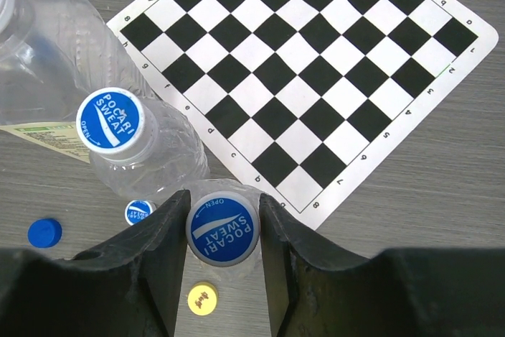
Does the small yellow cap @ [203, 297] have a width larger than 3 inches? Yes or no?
No
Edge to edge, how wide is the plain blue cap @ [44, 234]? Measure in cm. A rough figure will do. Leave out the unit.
3
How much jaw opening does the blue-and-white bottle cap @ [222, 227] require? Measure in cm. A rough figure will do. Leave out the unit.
3
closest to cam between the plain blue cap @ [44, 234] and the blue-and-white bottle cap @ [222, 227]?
blue-and-white bottle cap
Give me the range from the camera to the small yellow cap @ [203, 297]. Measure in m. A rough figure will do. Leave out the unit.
0.30
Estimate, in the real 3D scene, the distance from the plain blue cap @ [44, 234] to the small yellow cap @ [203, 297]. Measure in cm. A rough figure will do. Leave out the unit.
17
